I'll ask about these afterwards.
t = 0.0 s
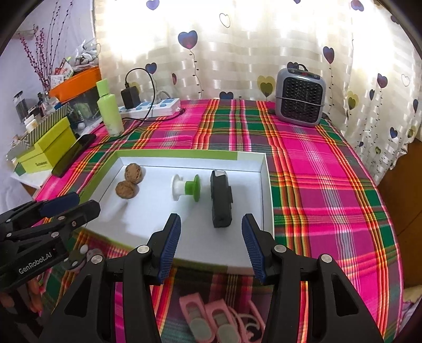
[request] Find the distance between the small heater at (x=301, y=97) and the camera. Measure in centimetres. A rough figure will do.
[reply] I'd estimate 28 cm.
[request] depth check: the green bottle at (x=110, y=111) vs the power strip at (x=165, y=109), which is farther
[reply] I'd go with the power strip.
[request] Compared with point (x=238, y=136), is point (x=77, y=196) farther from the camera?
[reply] No.
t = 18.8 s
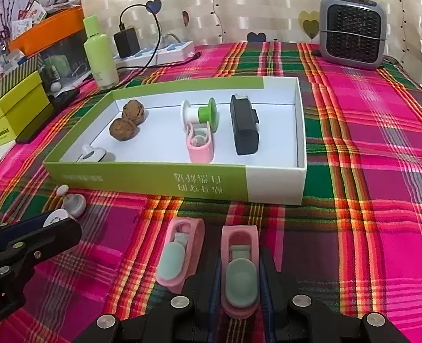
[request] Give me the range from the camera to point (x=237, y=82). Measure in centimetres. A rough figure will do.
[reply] About 25 cm.
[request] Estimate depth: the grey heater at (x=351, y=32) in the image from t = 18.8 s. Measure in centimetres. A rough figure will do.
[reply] About 30 cm from the camera.
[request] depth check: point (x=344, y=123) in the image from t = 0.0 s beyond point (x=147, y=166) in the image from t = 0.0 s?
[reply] Yes.
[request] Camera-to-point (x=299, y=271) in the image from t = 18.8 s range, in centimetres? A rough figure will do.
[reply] It's 13 cm away.
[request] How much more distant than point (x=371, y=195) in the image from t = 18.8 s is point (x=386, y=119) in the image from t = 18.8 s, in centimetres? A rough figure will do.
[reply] My estimate is 7 cm.
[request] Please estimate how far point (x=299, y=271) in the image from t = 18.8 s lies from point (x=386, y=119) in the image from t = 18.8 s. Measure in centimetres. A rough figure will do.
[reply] Around 21 cm.
